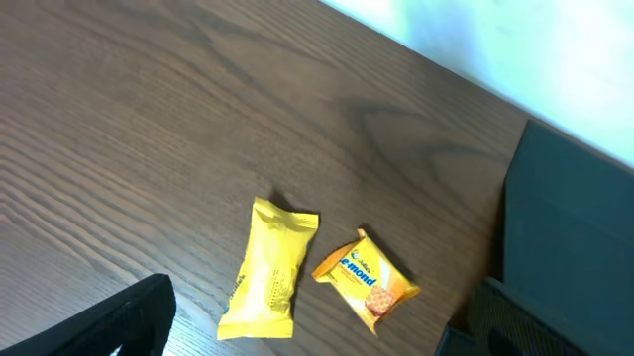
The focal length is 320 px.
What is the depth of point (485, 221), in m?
0.332
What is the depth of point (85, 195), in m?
0.298
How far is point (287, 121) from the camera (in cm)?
33.2
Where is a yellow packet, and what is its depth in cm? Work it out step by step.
Position in the image: (256, 316)
Endpoints: (253, 336), (289, 212)
Size in the image = sqrt((289 - 253)**2 + (336 - 212)**2) = 129 px
Real size ~ 11.1 cm
Depth = focal length * real size / size in the image = 320 * 11.1 / 129 = 27.5 cm
